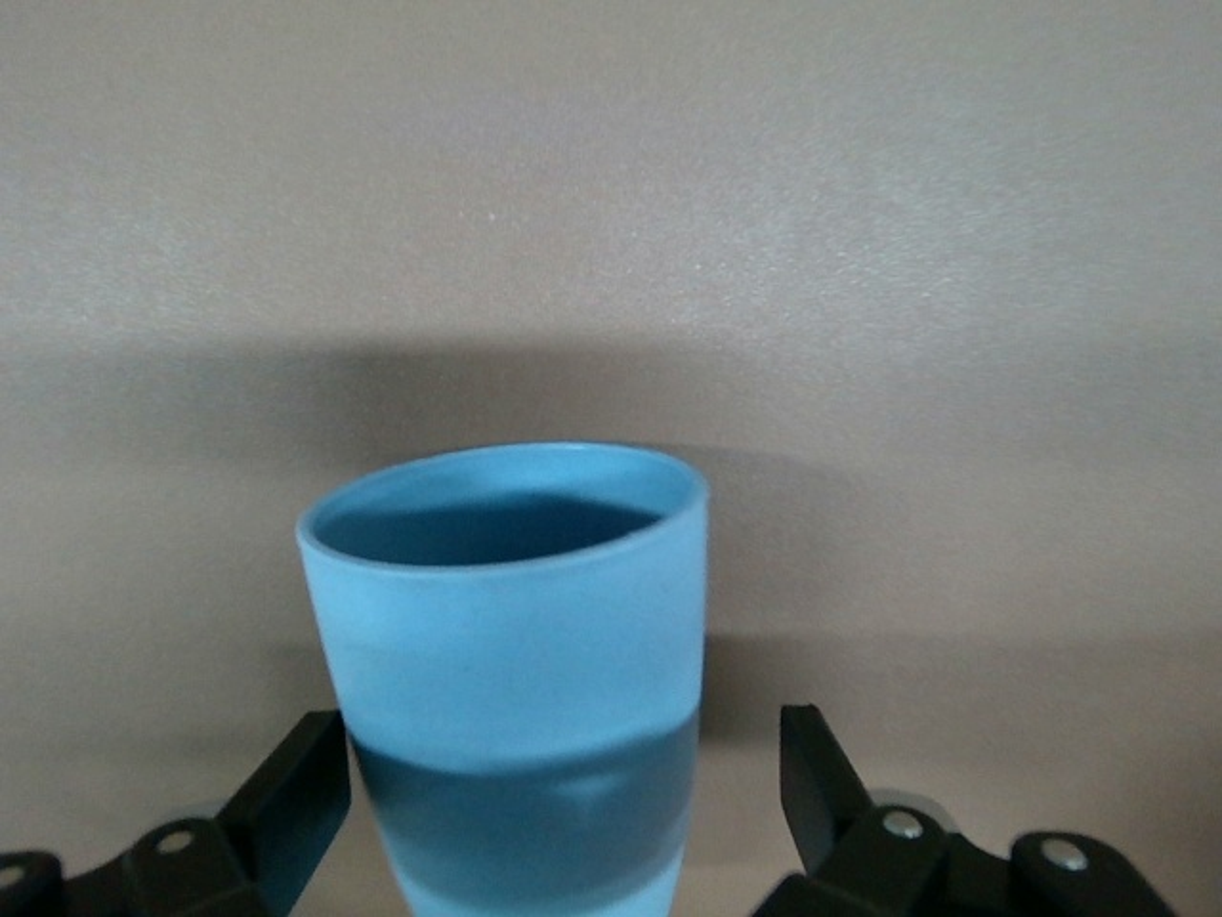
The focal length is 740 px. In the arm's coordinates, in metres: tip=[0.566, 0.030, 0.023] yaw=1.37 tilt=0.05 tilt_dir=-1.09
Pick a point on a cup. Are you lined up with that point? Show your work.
Cup: pixel (506, 633)
Spot straight below the gripper: (567, 730)
Offset right in the picture ≈ -0.004 m
Offset up in the picture ≈ 0.040 m
Picture right, in the arm's axes = (cos(yaw), sin(yaw)) = (cos(1.37), sin(1.37)) = (0.199, 0.980)
Picture up, in the arm's axes = (-sin(yaw), cos(yaw)) = (-0.980, 0.199)
Move = offset right × picture right + offset up × picture up = -0.004 × (0.199, 0.980) + 0.040 × (-0.980, 0.199) = (-0.040, 0.004) m
Goal = tip + move = (0.566, 0.030) + (-0.040, 0.004) = (0.526, 0.034) m
Distance to move = √((-0.040)² + 0.004²) = 0.040 m
Lined up (within 0.02 m)? 0.040 ≥ 0.02, so no
